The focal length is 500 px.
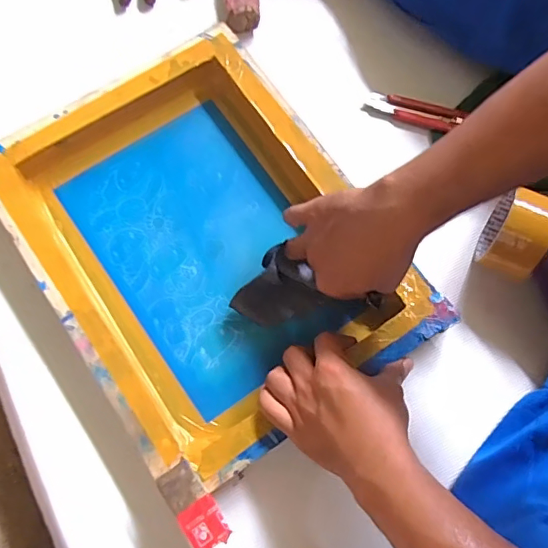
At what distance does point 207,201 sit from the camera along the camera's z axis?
552 millimetres

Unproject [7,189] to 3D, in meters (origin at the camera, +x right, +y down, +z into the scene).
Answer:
(-0.266, -0.083, 0.510)

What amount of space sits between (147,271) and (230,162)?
15.0 cm

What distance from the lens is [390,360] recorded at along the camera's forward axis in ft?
1.537

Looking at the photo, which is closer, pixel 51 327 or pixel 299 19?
pixel 51 327

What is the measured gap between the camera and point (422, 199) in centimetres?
37.4

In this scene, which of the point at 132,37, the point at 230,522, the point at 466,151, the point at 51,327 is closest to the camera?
the point at 466,151

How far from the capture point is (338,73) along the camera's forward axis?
61.5cm

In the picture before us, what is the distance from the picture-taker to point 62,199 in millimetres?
542

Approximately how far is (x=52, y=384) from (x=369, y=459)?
320 millimetres

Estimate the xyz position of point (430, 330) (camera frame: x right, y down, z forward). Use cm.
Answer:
(15.2, 5.5, 48.0)

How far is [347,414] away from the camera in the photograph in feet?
1.284

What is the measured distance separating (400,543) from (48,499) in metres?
0.327

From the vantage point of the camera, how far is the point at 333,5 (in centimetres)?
63.2

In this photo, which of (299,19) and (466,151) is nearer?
(466,151)

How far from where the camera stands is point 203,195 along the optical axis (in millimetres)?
554

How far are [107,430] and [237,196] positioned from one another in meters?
0.276

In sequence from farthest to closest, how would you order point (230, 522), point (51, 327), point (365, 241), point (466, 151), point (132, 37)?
point (132, 37), point (51, 327), point (230, 522), point (365, 241), point (466, 151)

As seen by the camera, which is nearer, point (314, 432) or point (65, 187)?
point (314, 432)

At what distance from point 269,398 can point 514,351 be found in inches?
9.97

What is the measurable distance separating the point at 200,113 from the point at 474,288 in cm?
34.8

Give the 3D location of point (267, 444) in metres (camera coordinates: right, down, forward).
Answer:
(-0.006, 0.154, 0.443)

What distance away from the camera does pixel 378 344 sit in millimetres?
473
